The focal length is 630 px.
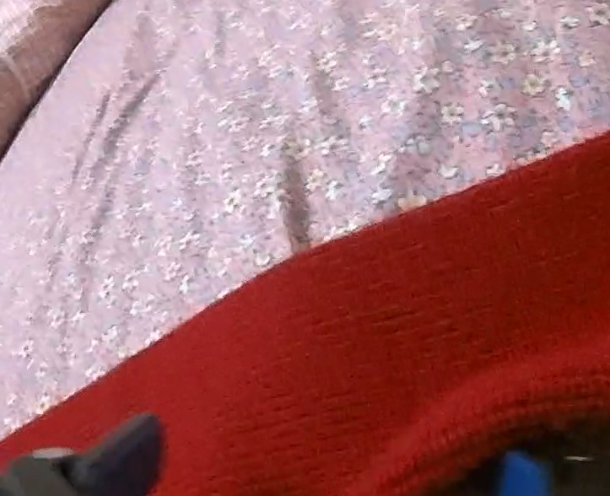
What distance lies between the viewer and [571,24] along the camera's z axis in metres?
0.211

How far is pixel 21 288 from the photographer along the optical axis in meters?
0.412

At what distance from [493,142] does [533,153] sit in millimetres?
17

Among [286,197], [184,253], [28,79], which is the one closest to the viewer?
[286,197]

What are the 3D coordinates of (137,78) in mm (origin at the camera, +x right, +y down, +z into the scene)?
(-123, -125, 438)

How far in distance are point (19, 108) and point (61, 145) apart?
0.242 meters

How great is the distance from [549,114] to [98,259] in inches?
9.47

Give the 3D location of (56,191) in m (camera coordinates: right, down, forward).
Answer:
(-0.195, -0.045, 0.464)

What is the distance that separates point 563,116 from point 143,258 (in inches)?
7.80

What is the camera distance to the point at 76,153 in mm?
476

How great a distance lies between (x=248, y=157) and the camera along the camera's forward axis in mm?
278

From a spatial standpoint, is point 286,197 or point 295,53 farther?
point 295,53

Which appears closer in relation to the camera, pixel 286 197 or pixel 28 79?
pixel 286 197

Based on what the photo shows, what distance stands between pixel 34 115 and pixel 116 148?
0.372m

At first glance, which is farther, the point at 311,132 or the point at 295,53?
the point at 295,53

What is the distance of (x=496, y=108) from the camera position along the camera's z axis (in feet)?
0.683

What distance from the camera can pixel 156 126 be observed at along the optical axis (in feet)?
1.218

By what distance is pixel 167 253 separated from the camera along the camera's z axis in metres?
0.283

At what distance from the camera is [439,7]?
0.853 ft

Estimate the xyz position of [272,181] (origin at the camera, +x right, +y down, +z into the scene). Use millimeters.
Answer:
(-13, -27, 255)

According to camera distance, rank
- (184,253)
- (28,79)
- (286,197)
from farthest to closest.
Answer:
(28,79), (184,253), (286,197)

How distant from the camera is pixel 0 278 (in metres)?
0.466

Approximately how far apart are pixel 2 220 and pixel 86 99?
14.1cm
